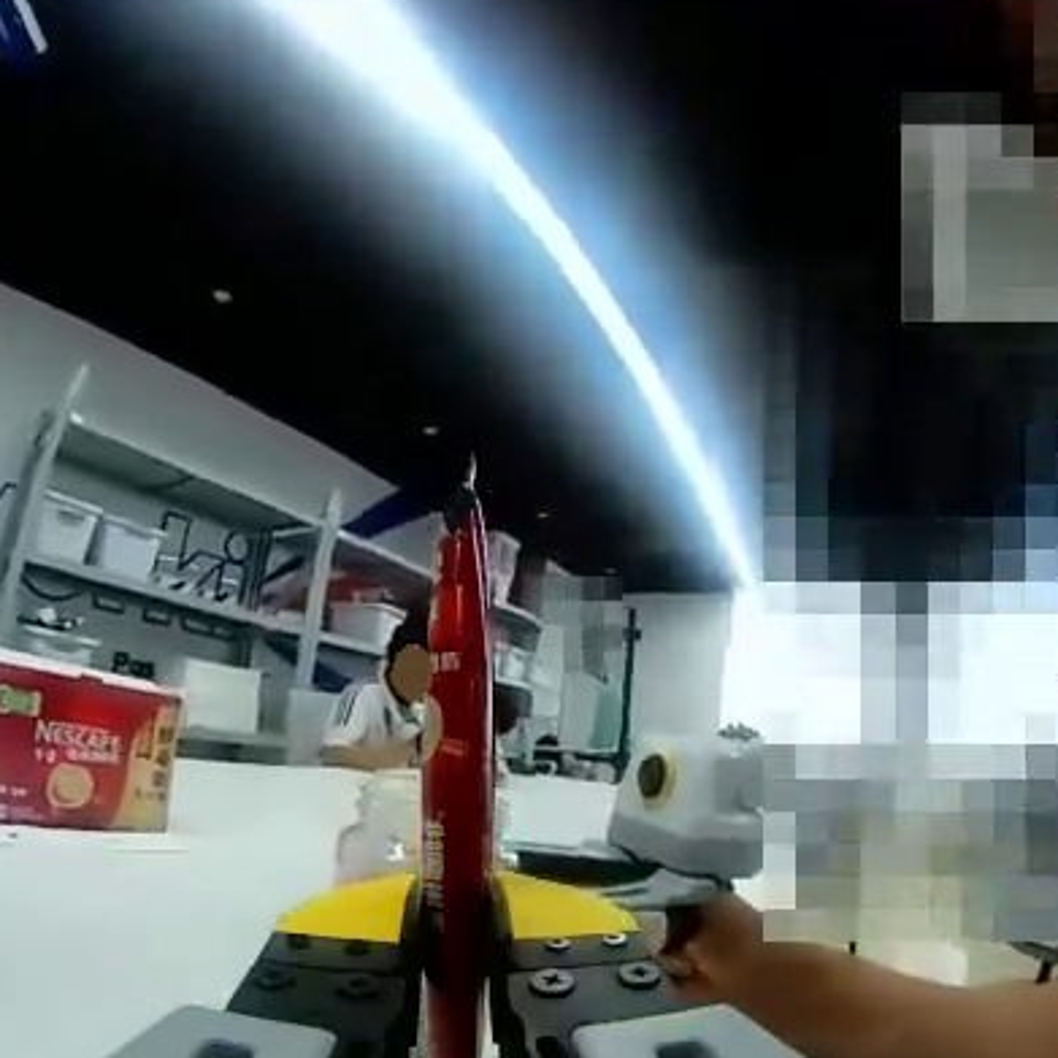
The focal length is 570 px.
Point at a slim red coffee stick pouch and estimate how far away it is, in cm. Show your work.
Location: (458, 769)
Edges: (423, 794), (491, 794)
Apparent size = 491 - 423 = 68 px
Real size: about 1.2 cm
Depth = focal length * real size / apparent size = 570 * 1.2 / 68 = 10.1 cm
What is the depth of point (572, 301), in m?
2.316
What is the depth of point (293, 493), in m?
3.431
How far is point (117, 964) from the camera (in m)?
0.264
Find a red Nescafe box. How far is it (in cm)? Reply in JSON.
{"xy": [74, 742], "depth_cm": 49.6}
